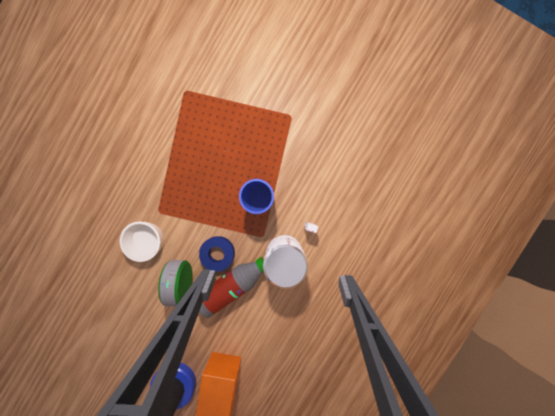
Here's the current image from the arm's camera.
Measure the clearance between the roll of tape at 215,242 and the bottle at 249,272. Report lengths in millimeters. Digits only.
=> 8
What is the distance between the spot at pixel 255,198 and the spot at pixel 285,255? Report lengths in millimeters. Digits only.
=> 149
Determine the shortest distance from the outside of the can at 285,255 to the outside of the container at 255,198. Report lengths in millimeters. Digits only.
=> 59
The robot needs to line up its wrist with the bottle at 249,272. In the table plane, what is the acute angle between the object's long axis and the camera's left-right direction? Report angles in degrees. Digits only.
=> 35
